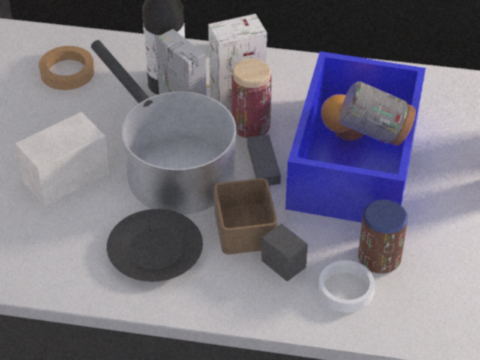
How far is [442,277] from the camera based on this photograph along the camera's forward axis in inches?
74.64

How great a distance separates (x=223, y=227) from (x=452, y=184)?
17.62 inches

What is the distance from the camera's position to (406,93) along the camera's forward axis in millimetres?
2126

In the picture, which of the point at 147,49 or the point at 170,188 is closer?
the point at 170,188

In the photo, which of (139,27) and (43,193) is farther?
(139,27)

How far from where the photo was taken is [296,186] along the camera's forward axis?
195.4 cm

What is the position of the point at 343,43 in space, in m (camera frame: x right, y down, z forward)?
(0.244, -0.320, 2.659)

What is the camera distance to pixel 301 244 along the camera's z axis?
186.5cm

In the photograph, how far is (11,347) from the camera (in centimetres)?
287.4

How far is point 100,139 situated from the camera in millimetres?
1992

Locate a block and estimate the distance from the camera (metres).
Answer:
(264, 159), 2.058 metres

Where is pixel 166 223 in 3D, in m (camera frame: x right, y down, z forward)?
(-0.127, 0.076, 1.966)

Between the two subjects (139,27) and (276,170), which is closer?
(276,170)

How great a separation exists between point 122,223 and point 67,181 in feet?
0.44

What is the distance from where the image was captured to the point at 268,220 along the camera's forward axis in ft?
6.50

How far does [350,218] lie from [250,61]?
0.34 meters

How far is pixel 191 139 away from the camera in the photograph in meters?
2.12

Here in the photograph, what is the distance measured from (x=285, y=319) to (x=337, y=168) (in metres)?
0.27
